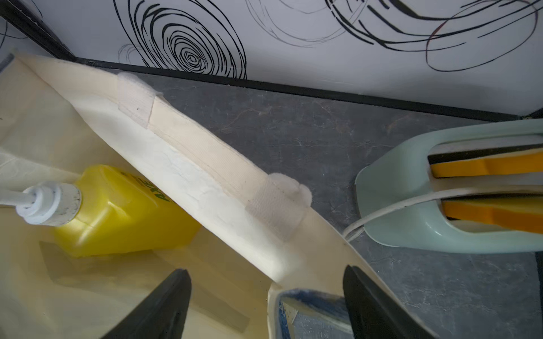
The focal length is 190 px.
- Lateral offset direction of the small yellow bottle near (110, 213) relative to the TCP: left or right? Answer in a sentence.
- Compared with the jaws, the small yellow bottle near (110, 213) is off to the left.
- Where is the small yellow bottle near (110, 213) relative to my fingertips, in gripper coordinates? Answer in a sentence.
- The TCP reaches the small yellow bottle near (110, 213) after a tool-frame translation of 153 mm to the left, 32 mm down and 84 mm forward.
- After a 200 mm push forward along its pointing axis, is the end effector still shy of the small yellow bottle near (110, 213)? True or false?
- False.
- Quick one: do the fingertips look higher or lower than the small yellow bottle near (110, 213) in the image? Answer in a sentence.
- The fingertips are lower in the image.
